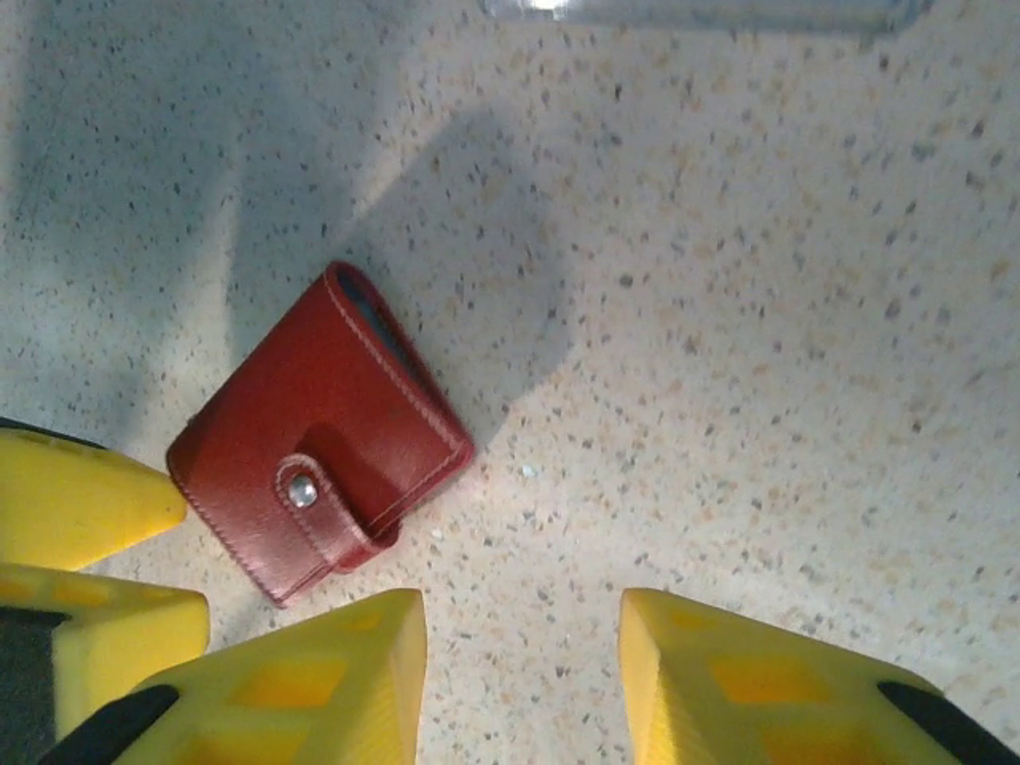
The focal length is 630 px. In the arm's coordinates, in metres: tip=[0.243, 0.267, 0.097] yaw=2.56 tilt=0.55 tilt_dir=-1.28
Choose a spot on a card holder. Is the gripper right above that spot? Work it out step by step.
Card holder: at (330, 431)
Going straight down, the gripper lands at: (655, 481)
Gap right in the picture ≈ -0.095 m
Gap up in the picture ≈ 0.012 m
Picture right, in the arm's axes = (cos(yaw), sin(yaw)) = (cos(2.56), sin(2.56)) = (-0.836, 0.549)
Picture up, in the arm's axes = (-sin(yaw), cos(yaw)) = (-0.549, -0.836)
Move = gap right * picture right + gap up * picture up = -0.095 * (-0.836, 0.549) + 0.012 * (-0.549, -0.836) = (0.073, -0.062) m
Goal = tip + move = (0.243, 0.267) + (0.073, -0.062) = (0.316, 0.205) m
Length of the move = sqrt(0.073^2 + (-0.062)^2) = 0.096 m
Lined up (within 0.02 m)? 0.096 >= 0.02, so no
